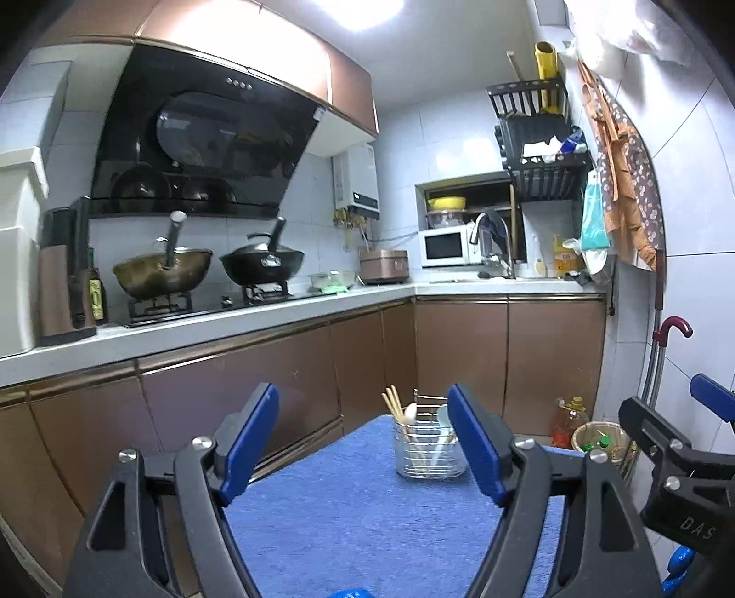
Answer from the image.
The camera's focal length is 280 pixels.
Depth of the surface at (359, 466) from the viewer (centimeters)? Depth: 54.7 centimeters.
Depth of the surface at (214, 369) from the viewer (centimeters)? Depth: 53.2 centimeters.
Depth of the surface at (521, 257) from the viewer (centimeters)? Depth: 147.5 centimeters.
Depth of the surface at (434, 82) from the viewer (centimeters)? Depth: 139.5 centimeters.
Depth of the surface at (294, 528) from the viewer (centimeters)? Depth: 35.9 centimeters.
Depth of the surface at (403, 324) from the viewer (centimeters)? Depth: 124.5 centimeters.
